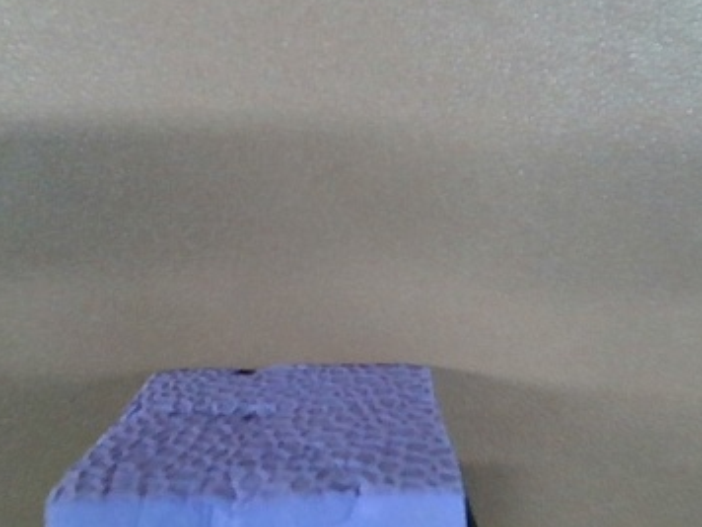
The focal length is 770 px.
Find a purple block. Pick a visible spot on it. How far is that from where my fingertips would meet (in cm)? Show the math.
Where the fingertips would meet: at (290, 508), depth ≈ 16.4 cm
Purple block: at (284, 484), depth ≈ 10.3 cm
Ahead = object depth - fingertip depth = 10.3 - 16.4 = -6.1 cm
Right of the fingertips ≈ 0.3 cm
Down from the fingertips ≈ -2.5 cm
Total distance = sqrt(ahead^2 + right^2 + down^2) = sqrt((-6.1)^2 + 0.3^2 + (-2.5)^2) = 6.6 cm
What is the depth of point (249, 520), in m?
0.100
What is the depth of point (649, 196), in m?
0.151
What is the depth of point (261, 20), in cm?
14.8
